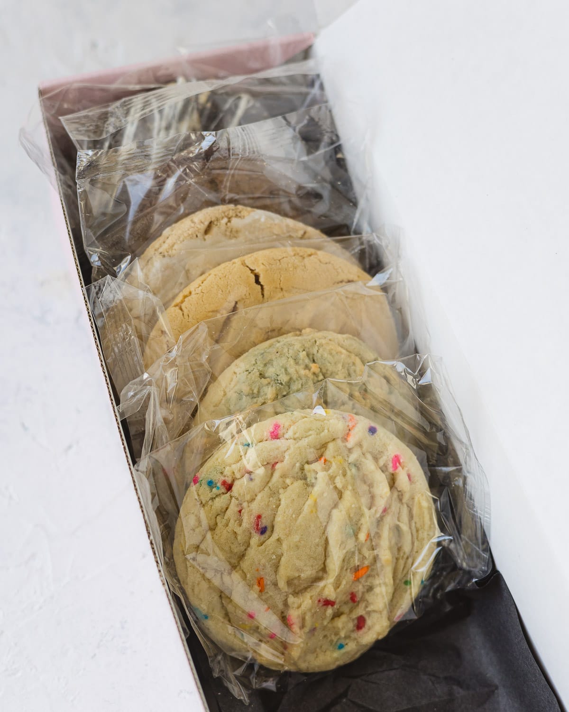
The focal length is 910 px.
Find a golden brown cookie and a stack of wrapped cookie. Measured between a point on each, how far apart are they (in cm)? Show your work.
Golden brown cookie: at (251, 287), depth ≈ 31.5 cm
Stack of wrapped cookie: at (271, 377), depth ≈ 29.6 cm
Gap in the image plane ≈ 3.1 cm
Depth gap = 31.5 - 29.6 = 1.9 cm
Distance = √(gap in the image plane² + depth gap²) = √(3.1² + 1.9²) = 3.6 cm
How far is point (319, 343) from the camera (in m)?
0.303
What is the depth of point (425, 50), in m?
0.317
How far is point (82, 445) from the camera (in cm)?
39.7
